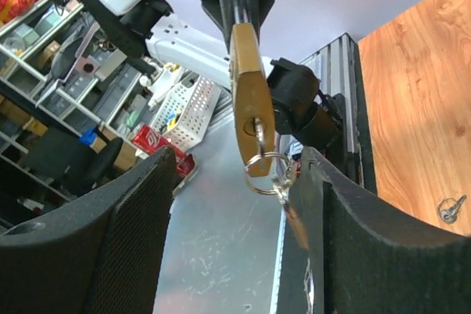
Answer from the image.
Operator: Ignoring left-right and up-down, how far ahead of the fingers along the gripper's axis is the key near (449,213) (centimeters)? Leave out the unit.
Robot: 8.8
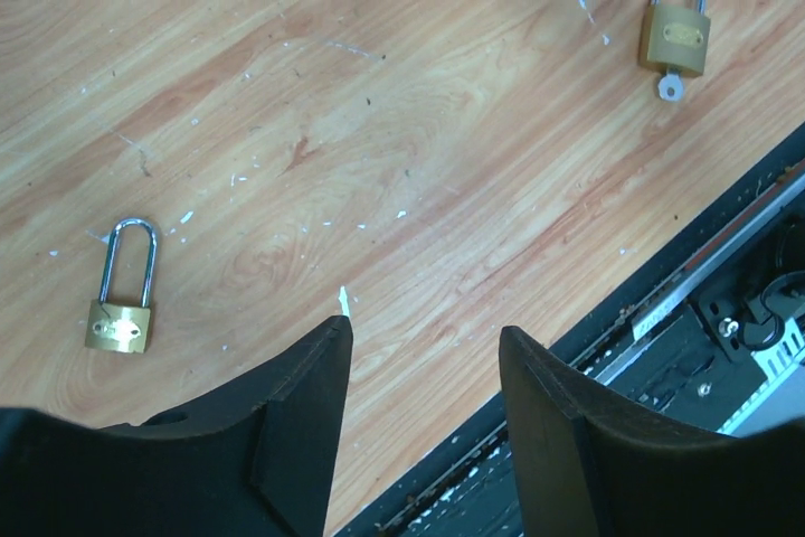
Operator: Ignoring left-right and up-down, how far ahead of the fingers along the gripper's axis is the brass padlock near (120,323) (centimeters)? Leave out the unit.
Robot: 6.1
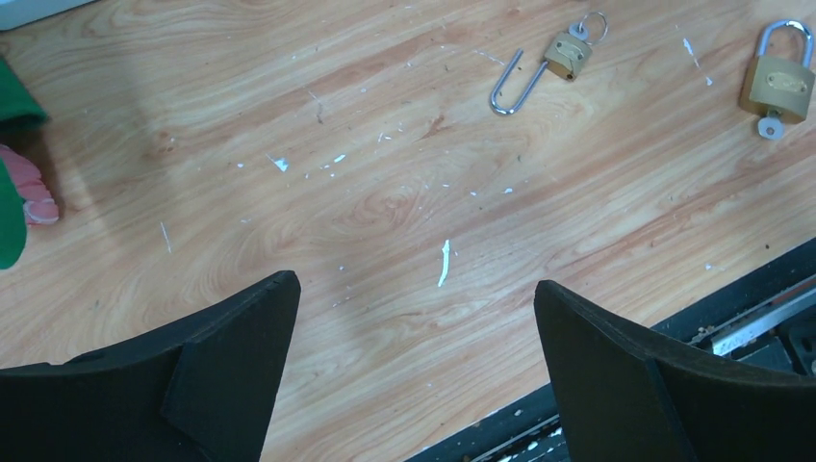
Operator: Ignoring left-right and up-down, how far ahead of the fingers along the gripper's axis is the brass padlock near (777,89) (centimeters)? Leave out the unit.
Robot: 21.1
